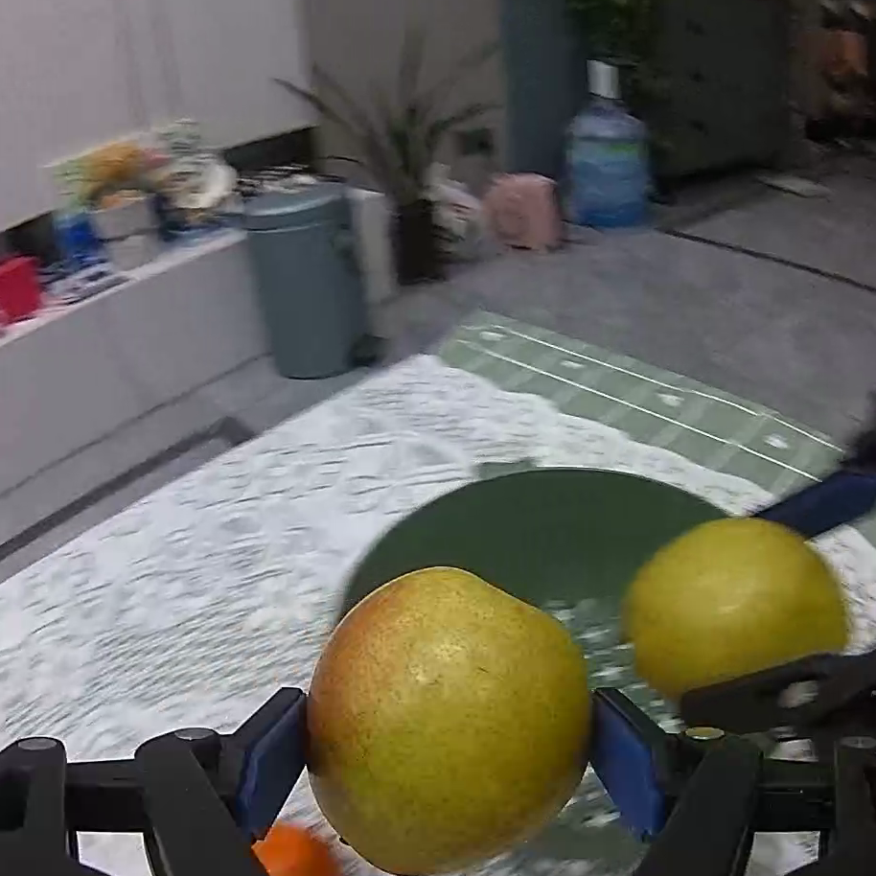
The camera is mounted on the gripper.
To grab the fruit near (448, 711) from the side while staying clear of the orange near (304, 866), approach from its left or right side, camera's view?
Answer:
right
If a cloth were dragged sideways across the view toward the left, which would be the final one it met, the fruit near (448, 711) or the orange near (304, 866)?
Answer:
the orange
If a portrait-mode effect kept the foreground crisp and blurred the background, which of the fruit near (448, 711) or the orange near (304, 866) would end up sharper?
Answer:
the fruit
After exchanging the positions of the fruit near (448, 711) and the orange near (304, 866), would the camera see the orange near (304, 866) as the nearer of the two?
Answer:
yes
